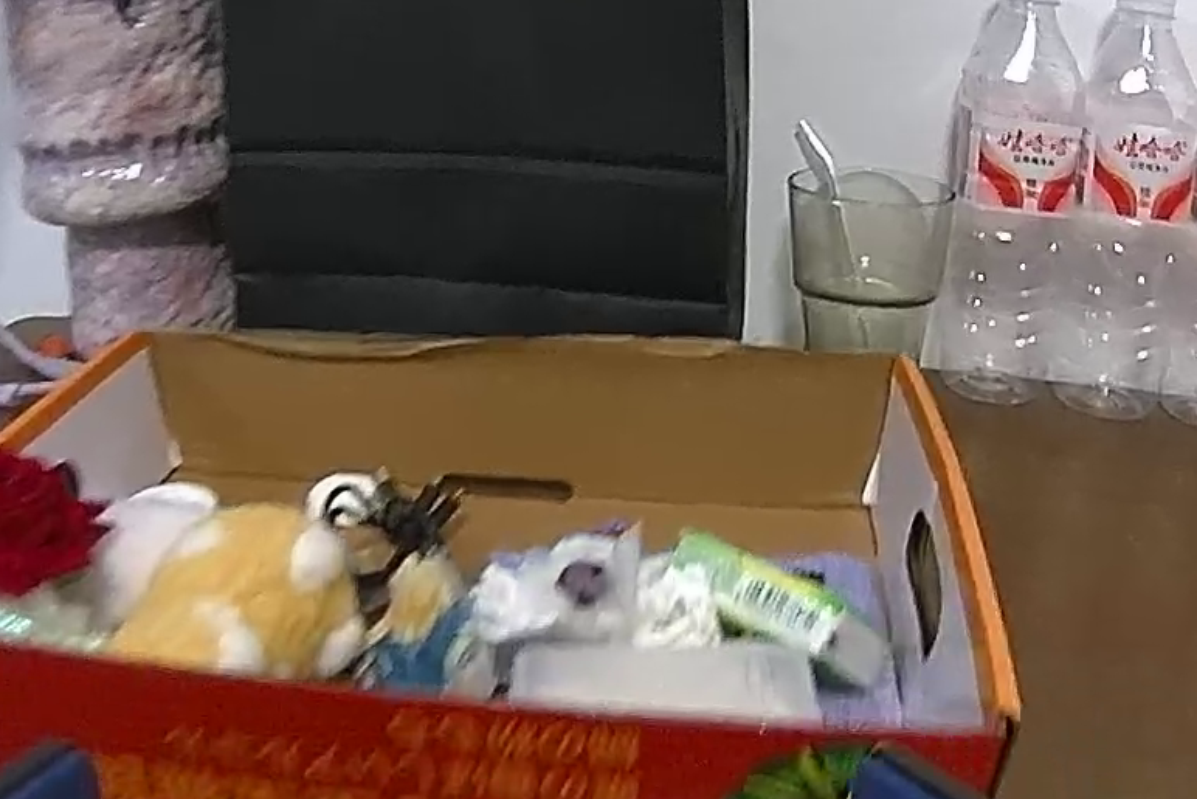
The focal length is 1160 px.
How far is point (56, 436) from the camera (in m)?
0.427
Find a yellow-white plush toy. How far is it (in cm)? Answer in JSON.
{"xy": [255, 593], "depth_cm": 34.2}
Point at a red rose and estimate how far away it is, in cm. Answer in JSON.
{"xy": [5, 523], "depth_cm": 33.5}
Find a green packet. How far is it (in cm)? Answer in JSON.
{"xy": [763, 599], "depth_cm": 33.4}
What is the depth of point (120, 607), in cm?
35.3
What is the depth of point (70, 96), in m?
0.556
